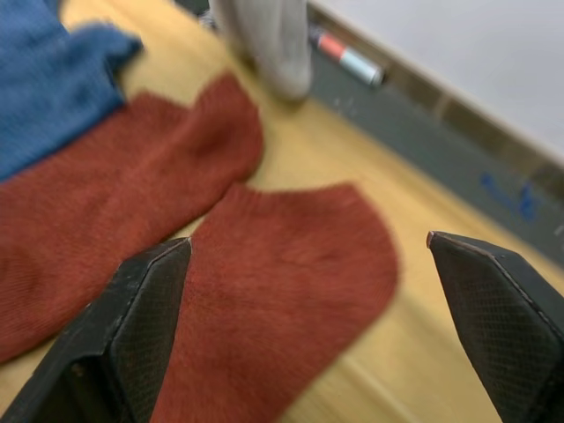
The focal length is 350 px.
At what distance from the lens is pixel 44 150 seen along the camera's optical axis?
193mm

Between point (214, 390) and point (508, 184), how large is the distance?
1036 mm

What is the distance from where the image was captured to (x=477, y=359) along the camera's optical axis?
0.260ft

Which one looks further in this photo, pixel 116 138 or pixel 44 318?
pixel 116 138

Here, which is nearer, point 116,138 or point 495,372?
point 495,372

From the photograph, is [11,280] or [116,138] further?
[116,138]

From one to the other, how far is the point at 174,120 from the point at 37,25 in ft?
0.46

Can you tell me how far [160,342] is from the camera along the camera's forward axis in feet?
0.25

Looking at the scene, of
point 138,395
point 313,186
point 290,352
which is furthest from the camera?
point 313,186

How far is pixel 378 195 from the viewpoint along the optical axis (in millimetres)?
186

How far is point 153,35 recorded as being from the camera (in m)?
0.25

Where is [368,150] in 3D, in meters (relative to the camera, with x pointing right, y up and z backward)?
(0.051, 0.033, -0.201)

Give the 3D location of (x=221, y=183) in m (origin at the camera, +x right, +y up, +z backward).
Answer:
(-0.033, 0.013, -0.189)

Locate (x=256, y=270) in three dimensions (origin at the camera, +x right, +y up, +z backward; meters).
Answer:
(-0.012, -0.030, -0.163)

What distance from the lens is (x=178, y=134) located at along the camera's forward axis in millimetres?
196

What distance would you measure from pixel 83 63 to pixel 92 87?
2.3 centimetres

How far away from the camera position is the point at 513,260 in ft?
0.24

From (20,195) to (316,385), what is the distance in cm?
17.3

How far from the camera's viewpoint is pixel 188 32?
0.830ft

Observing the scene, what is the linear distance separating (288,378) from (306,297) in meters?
0.03

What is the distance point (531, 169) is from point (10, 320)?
1.10 metres

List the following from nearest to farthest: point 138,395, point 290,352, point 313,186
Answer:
point 138,395, point 290,352, point 313,186

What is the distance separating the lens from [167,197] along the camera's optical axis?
182mm
